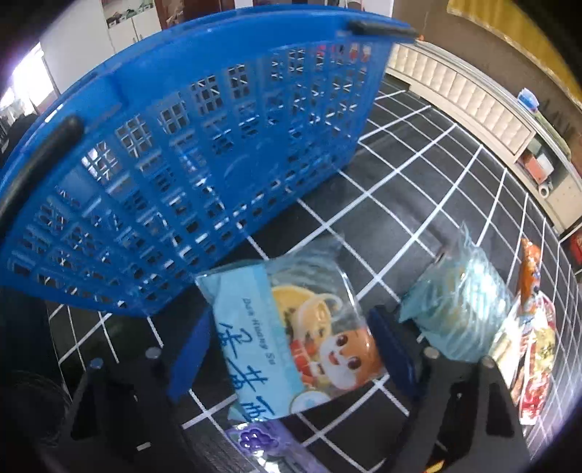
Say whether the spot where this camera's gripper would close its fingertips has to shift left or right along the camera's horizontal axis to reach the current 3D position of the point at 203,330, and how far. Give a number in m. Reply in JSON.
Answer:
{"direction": "left", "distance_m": 0.042}

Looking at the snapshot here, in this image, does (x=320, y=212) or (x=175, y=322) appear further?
(x=320, y=212)

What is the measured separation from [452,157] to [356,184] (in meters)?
0.142

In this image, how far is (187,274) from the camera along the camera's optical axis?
0.400 feet

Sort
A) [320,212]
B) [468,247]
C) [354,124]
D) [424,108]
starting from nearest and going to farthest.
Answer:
[468,247] < [354,124] < [320,212] < [424,108]

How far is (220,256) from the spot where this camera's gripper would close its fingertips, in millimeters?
57

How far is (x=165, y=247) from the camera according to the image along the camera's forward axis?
89 mm

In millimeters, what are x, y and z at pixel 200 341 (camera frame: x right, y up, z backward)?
(-41, -43, -89)

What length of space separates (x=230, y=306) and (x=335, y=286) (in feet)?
0.160

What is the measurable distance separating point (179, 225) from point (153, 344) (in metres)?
0.092

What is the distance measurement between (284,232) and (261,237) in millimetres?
16

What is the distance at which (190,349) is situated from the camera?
0.254 ft

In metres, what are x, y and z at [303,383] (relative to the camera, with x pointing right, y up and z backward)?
(0.005, -0.057, -0.081)

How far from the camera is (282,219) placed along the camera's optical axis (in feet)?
0.509

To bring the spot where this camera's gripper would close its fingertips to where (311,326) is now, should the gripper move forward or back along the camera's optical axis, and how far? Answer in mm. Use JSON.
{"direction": "back", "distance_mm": 38}

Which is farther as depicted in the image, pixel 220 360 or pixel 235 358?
pixel 220 360

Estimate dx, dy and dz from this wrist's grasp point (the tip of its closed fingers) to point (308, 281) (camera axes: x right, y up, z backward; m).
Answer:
(0.006, 0.021, 0.028)

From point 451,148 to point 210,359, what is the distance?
0.314 meters

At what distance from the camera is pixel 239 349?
3.42 inches

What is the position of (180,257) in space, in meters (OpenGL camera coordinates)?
(-0.057, -0.006, -0.104)

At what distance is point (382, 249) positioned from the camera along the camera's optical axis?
0.144 m

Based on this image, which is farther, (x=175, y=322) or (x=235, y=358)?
(x=175, y=322)

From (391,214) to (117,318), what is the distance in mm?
223

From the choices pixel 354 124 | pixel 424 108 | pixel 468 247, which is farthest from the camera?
pixel 424 108

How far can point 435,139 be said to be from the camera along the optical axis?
202mm

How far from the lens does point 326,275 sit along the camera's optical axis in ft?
0.338

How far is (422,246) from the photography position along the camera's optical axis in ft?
0.475
